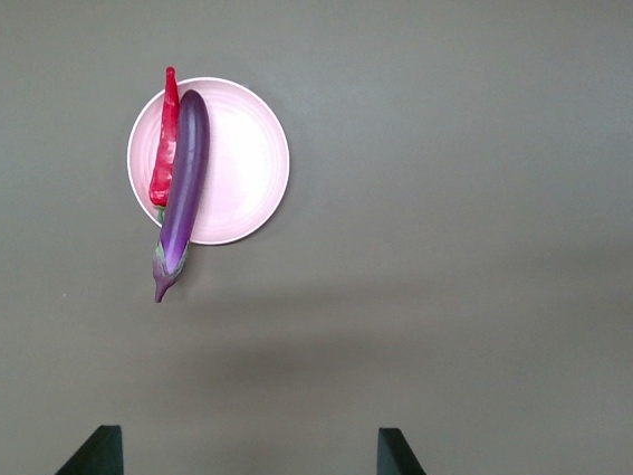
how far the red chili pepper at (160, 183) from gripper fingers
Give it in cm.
Approx. 41.8 centimetres
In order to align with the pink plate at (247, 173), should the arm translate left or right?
Left
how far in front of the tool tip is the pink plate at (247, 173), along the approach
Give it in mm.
Approx. 392 millimetres
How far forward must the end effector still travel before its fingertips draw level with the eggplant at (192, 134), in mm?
Approx. 350 millimetres
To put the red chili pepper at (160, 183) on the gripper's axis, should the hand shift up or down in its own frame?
Up
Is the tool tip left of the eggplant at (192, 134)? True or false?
False
